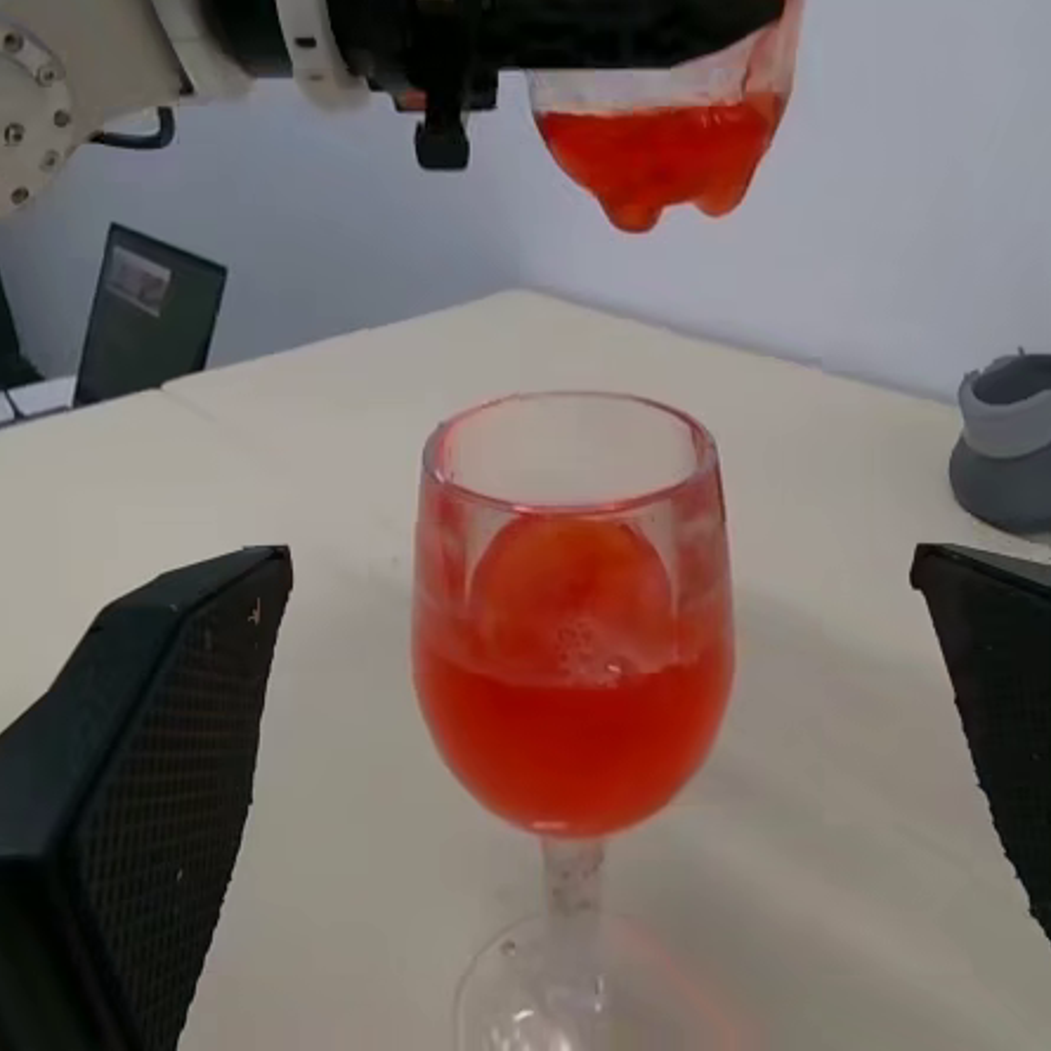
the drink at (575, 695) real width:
62 mm
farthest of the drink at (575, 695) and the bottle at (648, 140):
The bottle
